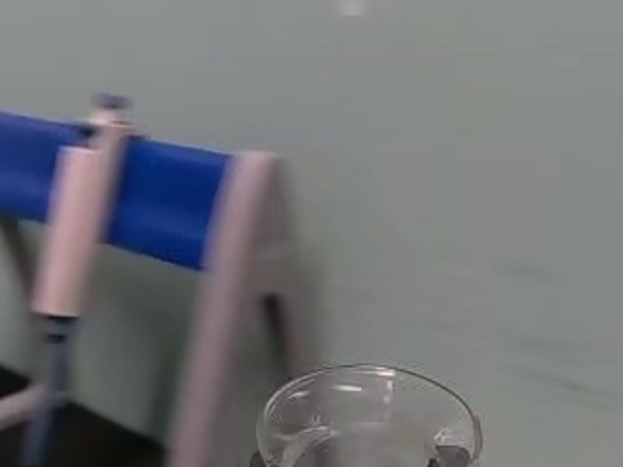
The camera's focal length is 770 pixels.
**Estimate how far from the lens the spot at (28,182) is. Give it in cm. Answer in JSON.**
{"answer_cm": 52.4}

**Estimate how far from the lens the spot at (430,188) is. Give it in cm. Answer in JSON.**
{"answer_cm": 46.0}

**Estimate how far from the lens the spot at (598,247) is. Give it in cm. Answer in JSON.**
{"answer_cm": 40.6}

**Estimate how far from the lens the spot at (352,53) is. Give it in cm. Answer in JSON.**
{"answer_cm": 47.7}

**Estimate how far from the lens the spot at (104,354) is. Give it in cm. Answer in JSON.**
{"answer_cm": 67.3}

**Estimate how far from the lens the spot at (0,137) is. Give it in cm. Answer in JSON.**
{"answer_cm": 54.5}

